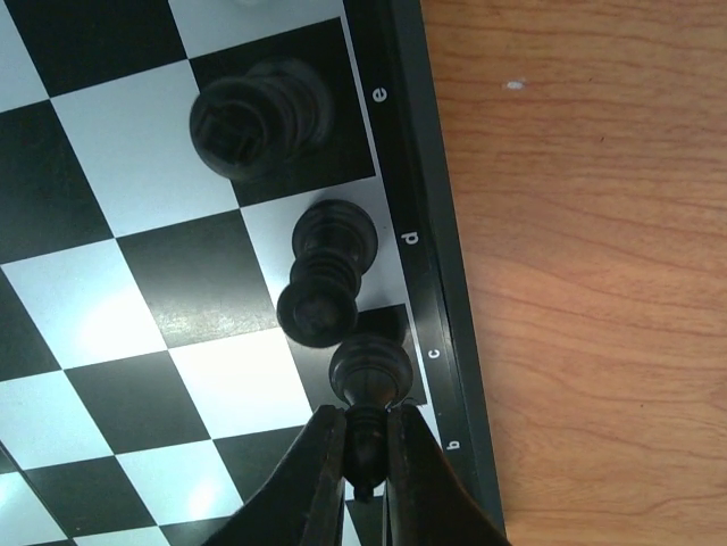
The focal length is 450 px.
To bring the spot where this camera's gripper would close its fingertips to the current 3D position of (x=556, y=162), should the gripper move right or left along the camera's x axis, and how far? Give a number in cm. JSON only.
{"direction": "right", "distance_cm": 4.7}

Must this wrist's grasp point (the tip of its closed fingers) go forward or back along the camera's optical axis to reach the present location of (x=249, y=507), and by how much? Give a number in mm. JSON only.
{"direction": "back", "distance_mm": 42}

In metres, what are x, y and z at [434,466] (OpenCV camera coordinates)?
(0.010, 0.028, 0.064)

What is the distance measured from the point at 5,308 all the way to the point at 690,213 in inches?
7.09

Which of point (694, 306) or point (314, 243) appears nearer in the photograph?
point (314, 243)

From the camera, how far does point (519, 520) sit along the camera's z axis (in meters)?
0.162

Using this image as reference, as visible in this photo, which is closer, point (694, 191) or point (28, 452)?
point (694, 191)

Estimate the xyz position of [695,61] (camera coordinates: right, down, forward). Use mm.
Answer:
(76, -48, 101)

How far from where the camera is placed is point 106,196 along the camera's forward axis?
0.101 meters

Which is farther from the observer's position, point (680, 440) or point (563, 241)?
point (680, 440)

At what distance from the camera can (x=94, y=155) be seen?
98 millimetres

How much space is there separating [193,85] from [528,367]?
0.118m

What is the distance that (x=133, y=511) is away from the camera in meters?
0.142

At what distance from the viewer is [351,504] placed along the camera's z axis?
138 mm

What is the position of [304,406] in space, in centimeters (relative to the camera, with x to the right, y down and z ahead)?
(-1.6, 3.7, 12.3)

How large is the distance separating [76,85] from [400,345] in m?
0.093

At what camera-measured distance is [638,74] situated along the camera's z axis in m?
0.103

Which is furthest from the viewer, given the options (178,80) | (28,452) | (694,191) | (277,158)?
(28,452)

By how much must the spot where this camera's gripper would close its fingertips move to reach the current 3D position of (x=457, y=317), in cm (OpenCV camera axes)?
(2.2, -2.3, 1.5)

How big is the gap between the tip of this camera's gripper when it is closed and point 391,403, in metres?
0.008

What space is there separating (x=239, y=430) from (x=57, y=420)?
2.11 inches

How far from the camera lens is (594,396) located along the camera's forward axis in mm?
139

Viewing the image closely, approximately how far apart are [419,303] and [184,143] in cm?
6.5

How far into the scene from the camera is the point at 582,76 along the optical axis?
0.103 metres

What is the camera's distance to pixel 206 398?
123 millimetres

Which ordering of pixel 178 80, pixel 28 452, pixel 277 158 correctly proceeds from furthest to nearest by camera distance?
pixel 28 452, pixel 178 80, pixel 277 158

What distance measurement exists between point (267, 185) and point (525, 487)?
0.442 ft
